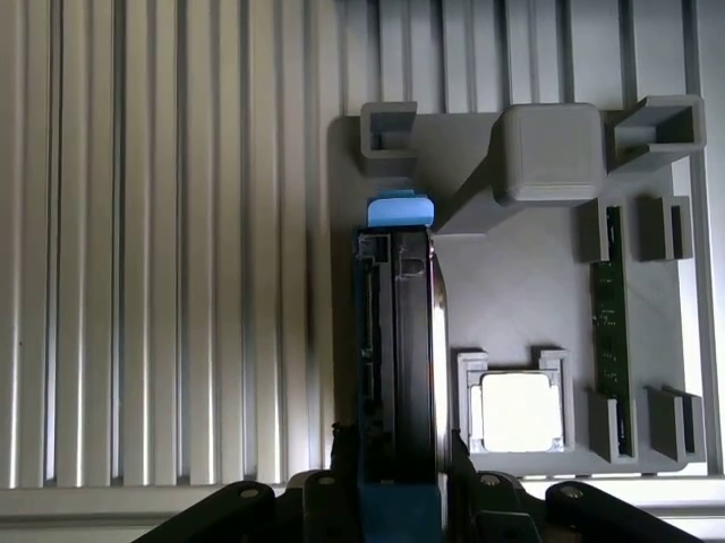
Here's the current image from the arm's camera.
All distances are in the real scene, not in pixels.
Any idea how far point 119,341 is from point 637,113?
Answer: 32.6 cm
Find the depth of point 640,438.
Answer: 25.1 cm
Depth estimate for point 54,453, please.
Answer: 27.0 cm
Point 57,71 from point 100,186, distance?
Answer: 7.9 cm
